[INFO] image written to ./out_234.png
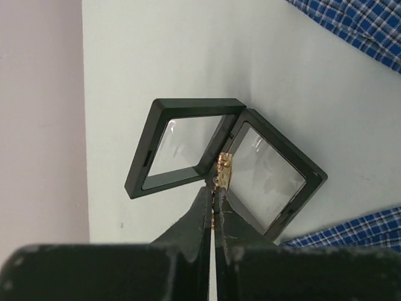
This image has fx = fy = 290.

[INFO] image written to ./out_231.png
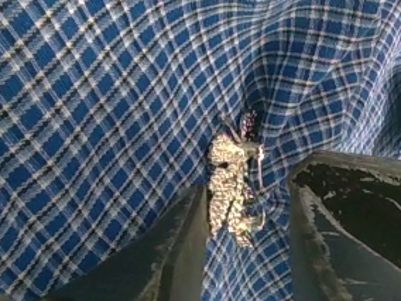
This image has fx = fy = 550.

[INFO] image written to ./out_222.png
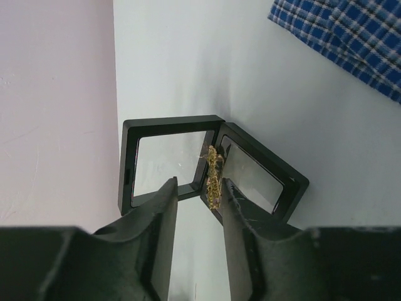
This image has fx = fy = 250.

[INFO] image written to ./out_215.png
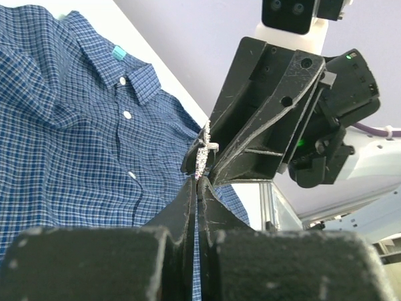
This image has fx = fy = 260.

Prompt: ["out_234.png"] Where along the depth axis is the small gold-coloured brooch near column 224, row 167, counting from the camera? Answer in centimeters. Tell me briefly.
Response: Roughly 16.1 centimetres from the viewpoint.

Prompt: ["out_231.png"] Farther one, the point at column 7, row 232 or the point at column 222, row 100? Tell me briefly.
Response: The more distant is the point at column 222, row 100.

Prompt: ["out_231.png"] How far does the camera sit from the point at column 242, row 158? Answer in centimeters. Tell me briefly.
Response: About 16.4 centimetres from the camera.

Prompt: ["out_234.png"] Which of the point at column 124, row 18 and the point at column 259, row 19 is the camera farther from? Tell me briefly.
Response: Farther: the point at column 124, row 18

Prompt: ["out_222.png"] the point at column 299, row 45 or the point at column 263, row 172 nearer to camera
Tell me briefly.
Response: Looks like the point at column 299, row 45.

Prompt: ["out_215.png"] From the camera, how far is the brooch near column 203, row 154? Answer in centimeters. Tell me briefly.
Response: The camera is 15.5 centimetres from the brooch near column 203, row 154.

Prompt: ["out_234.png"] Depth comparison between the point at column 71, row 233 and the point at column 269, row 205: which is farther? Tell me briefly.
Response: It's the point at column 71, row 233.

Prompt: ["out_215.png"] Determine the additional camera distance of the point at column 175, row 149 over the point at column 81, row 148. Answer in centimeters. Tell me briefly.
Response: It's 17.6 centimetres farther away.

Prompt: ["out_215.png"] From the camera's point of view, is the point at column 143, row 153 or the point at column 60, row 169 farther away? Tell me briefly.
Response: Farther: the point at column 143, row 153

